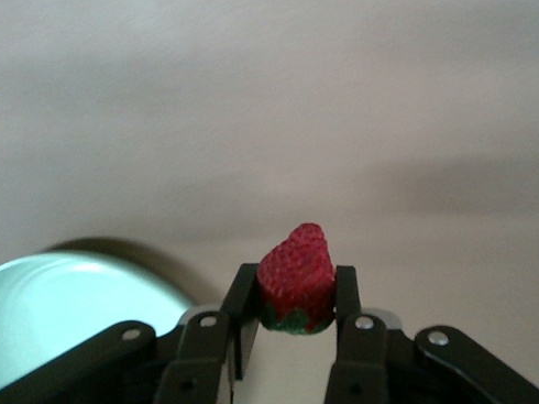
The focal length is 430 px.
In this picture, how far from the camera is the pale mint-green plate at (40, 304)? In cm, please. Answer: I'd say 31 centimeters.
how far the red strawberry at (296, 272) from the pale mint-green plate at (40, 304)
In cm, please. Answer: Straight line: 27 centimeters.
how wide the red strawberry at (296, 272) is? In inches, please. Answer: That'd be about 1 inch.
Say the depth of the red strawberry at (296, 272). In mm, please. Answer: It's about 138 millimeters away.
